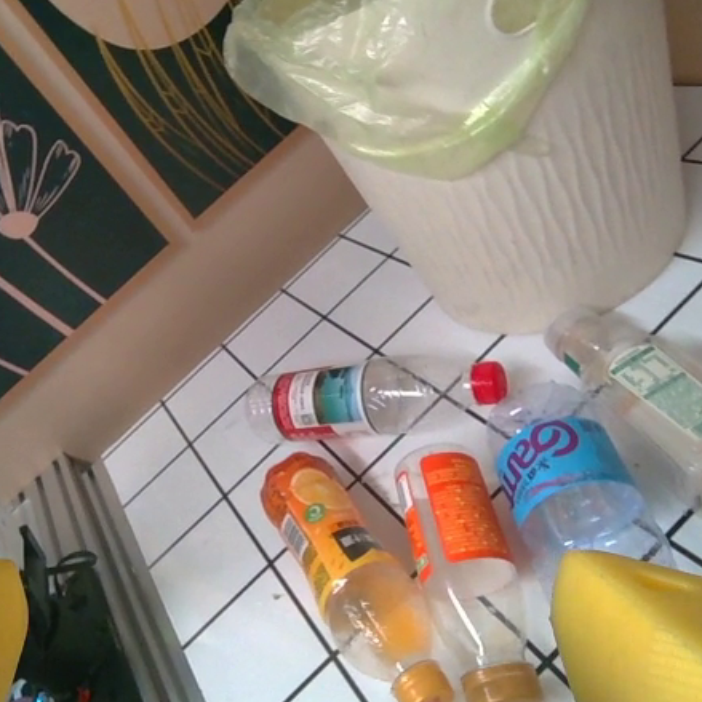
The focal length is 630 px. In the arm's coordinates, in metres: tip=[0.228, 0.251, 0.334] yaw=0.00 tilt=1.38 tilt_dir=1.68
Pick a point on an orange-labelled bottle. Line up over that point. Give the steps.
Orange-labelled bottle: at (453, 517)
Where the gripper would land: below the picture
Error right in the picture ≈ -0.028 m
Error up in the picture ≈ 0.185 m
Picture right, in the arm's axes = (cos(yaw), sin(yaw)) = (cos(0.00), sin(0.00)) = (1.000, 0.000)
Picture up, in the arm's axes = (-sin(yaw), cos(yaw)) = (0.000, 1.000)
Move = error right × picture right + error up × picture up = -0.028 × (1.000, 0.000) + 0.185 × (0.000, 1.000) = (-0.028, 0.185) m
Goal = tip + move = (0.228, 0.251) + (-0.028, 0.185) = (0.200, 0.436) m
Distance to move = √((-0.028)² + 0.185²) = 0.187 m
Lined up to begin with (within 0.02 m)? 0.187 ≥ 0.02, so no
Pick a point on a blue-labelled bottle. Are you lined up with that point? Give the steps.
Blue-labelled bottle: at (570, 474)
Where the gripper would land: below the picture
Error right in the picture ≈ 0.044 m
Error up in the picture ≈ 0.179 m
Picture right, in the arm's axes = (cos(yaw), sin(yaw)) = (cos(0.00), sin(0.00)) = (1.000, 0.000)
Picture up, in the arm's axes = (-sin(yaw), cos(yaw)) = (0.000, 1.000)
Move = error right × picture right + error up × picture up = 0.044 × (1.000, 0.000) + 0.179 × (0.000, 1.000) = (0.044, 0.179) m
Goal = tip + move = (0.228, 0.251) + (0.044, 0.179) = (0.272, 0.430) m
Distance to move = √(0.044² + 0.179²) = 0.184 m
Lined up (within 0.02 m)? 0.184 ≥ 0.02, so no
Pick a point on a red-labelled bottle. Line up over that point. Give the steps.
Red-labelled bottle: at (357, 397)
Where the gripper would land: below the picture
Error right in the picture ≈ -0.076 m
Error up in the picture ≈ 0.318 m
Picture right, in the arm's axes = (cos(yaw), sin(yaw)) = (cos(0.00), sin(0.00)) = (1.000, 0.000)
Picture up, in the arm's axes = (-sin(yaw), cos(yaw)) = (0.000, 1.000)
Move = error right × picture right + error up × picture up = -0.076 × (1.000, 0.000) + 0.318 × (0.000, 1.000) = (-0.076, 0.318) m
Goal = tip + move = (0.228, 0.251) + (-0.076, 0.318) = (0.152, 0.569) m
Distance to move = √((-0.076)² + 0.318²) = 0.327 m
Lined up to begin with (within 0.02 m)? 0.327 ≥ 0.02, so no
